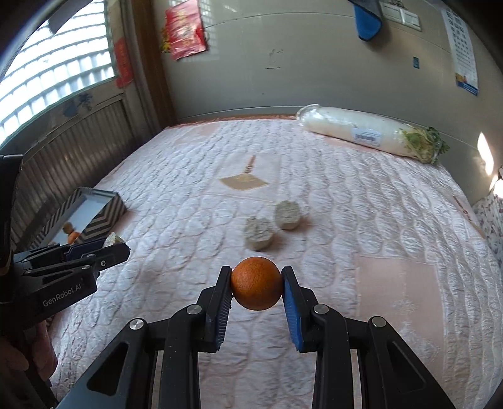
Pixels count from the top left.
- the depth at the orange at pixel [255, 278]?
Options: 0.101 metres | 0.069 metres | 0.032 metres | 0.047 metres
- 0.101 metres
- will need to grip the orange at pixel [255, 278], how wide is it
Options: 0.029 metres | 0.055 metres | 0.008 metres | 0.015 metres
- 0.029 metres
